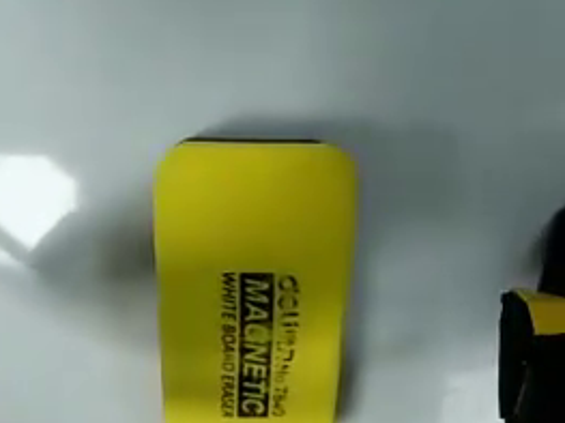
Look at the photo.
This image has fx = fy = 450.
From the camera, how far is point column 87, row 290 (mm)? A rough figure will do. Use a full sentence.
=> Point column 87, row 290 appears at a camera distance of 137mm.
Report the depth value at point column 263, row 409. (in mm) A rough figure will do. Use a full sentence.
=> From the look of it, point column 263, row 409 is 120mm from the camera.
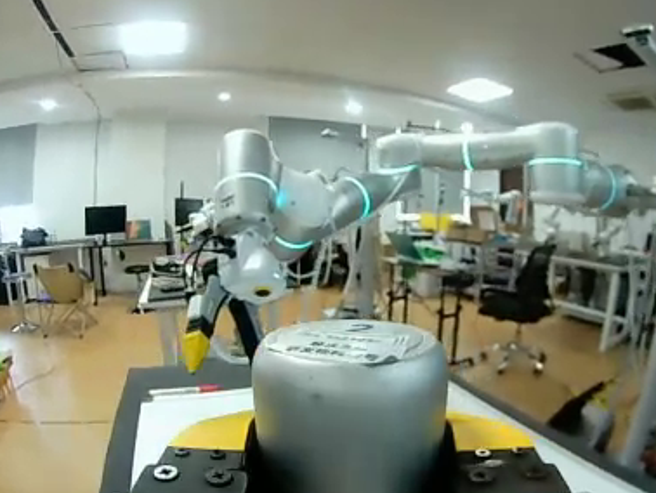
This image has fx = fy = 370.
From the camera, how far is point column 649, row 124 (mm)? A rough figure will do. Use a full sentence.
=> Point column 649, row 124 appears at a camera distance of 3070mm.
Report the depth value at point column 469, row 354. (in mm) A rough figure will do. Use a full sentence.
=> From the look of it, point column 469, row 354 is 2619mm from the camera.
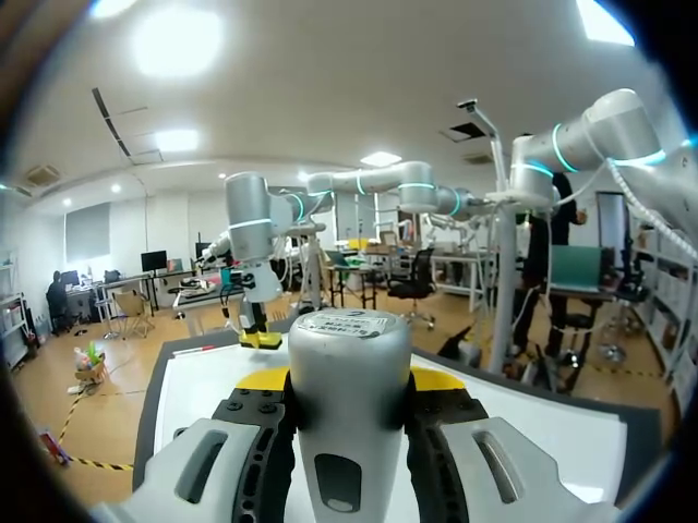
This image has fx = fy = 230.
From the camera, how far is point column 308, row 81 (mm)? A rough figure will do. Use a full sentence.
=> Point column 308, row 81 appears at a camera distance of 1645mm.
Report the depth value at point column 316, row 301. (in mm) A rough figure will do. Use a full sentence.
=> From the look of it, point column 316, row 301 is 2488mm from the camera.
